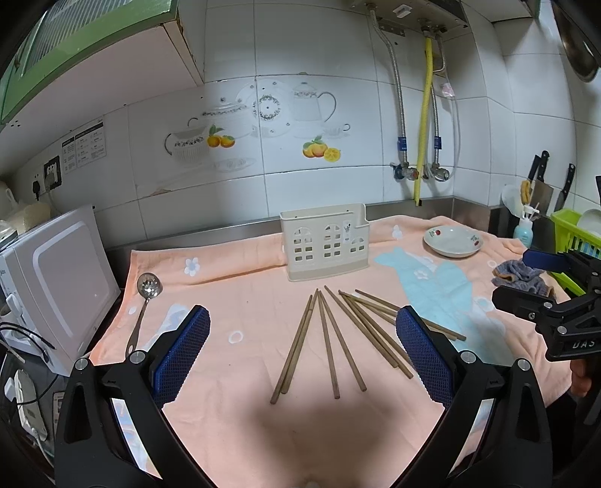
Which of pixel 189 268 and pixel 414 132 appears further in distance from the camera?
pixel 414 132

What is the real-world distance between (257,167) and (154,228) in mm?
303

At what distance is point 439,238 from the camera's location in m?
0.612

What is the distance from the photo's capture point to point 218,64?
1.310 feet

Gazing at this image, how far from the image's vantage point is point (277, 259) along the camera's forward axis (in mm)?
555

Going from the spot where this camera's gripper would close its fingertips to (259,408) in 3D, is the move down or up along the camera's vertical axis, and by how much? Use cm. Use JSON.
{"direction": "down", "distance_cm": 16.5}

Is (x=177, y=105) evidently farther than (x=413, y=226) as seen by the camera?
No

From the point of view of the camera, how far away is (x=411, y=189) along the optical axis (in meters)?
0.652

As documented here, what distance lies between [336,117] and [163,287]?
603 millimetres

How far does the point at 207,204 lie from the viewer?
51.8cm

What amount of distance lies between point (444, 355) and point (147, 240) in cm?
61.8

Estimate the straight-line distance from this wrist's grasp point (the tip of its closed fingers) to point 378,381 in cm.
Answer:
21.0

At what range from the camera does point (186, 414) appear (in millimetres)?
202

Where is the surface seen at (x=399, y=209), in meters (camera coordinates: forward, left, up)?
(0.637, -0.283, 0.097)

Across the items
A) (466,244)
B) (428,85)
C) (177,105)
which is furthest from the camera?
(466,244)

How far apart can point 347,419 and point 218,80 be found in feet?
2.183

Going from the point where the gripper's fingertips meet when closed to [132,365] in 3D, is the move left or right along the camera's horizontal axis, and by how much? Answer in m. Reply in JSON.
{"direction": "left", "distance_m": 0.059}

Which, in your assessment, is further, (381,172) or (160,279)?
(381,172)

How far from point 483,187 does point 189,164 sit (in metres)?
0.854

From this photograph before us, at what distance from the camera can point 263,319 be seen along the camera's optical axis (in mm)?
388

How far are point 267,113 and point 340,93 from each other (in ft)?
0.651

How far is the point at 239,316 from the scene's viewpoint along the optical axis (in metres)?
0.397

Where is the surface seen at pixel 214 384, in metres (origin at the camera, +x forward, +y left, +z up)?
(0.255, 0.120, -0.193)

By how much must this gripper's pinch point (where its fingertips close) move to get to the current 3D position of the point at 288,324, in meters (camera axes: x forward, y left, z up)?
(0.242, 0.024, -0.102)

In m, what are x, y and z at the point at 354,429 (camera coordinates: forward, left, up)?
(0.189, -0.057, -0.206)

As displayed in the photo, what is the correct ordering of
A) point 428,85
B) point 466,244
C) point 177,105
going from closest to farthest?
1. point 177,105
2. point 428,85
3. point 466,244

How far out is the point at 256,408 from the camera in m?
0.223
